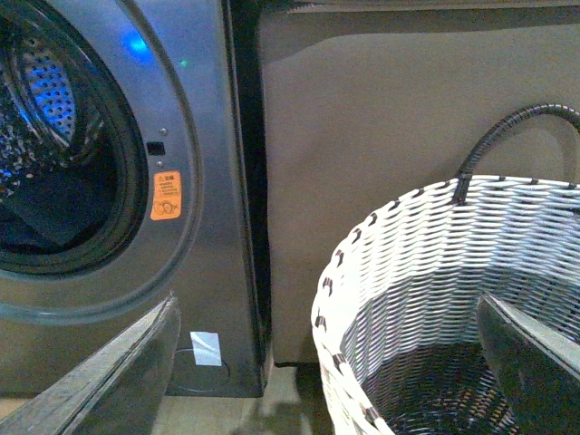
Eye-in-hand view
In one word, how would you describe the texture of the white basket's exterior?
Woven
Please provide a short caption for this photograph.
A gripper approaches a woven basket beside a front-loading machine.
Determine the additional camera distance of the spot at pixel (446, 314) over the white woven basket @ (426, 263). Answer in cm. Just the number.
6.4
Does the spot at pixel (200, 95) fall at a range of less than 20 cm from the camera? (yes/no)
no
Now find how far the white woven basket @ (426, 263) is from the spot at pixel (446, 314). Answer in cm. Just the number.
11.2
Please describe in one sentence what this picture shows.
A white woven basket with a dark interior and a dark handle stands at the right, beside a grey front-loading machine with a round opening, while two gripper fingers extend into view from the lower corners.
